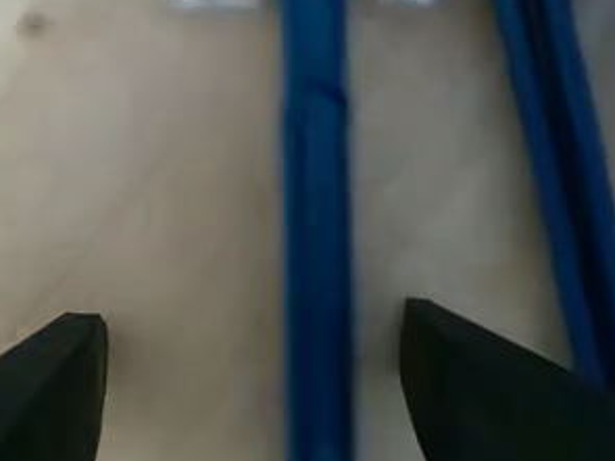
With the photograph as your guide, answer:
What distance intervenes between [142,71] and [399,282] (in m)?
0.05

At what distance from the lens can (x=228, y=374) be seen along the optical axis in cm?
10.2

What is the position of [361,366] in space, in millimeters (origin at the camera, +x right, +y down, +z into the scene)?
(8, 20, 104)

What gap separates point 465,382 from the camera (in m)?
0.09

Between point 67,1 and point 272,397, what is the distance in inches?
2.60

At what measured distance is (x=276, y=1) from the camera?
9.6 centimetres

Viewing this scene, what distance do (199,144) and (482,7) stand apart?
4.5 centimetres

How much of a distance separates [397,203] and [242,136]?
0.080ft

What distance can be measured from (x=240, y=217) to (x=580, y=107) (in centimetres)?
4.9

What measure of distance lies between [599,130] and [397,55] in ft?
0.10

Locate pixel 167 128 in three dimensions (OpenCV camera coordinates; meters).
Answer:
(-0.020, -0.015, 0.095)

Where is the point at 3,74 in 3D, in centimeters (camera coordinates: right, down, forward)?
(-4.5, -2.3, 9.3)

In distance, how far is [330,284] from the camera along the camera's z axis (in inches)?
3.72

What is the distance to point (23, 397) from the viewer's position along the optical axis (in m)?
0.07

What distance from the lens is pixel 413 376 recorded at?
104mm

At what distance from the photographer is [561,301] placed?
0.10 m

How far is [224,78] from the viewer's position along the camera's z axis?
0.10 m

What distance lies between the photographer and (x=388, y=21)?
0.323 feet
